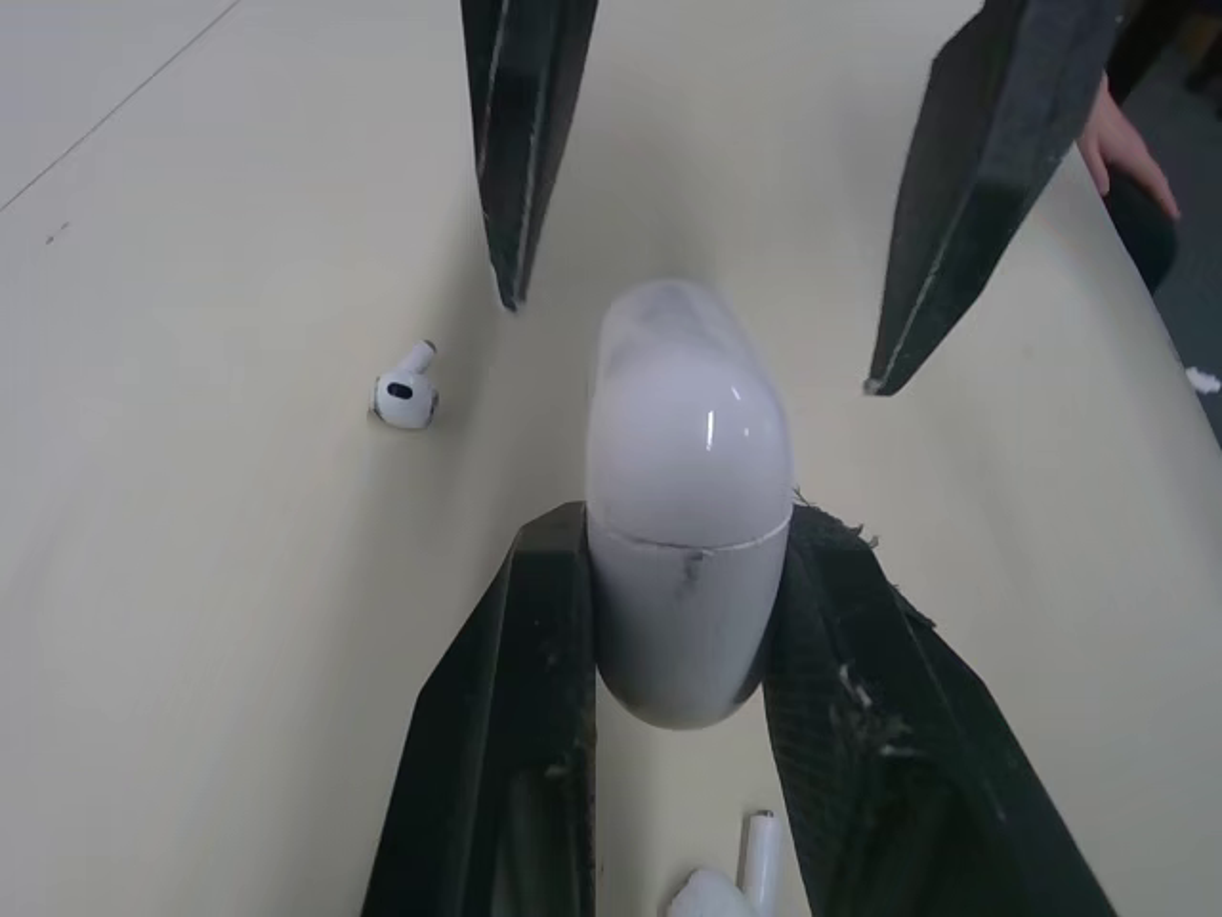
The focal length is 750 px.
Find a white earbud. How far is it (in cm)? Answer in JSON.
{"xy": [405, 396], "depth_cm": 19.4}
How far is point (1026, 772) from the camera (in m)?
0.059
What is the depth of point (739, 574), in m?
0.069
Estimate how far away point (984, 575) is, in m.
0.181
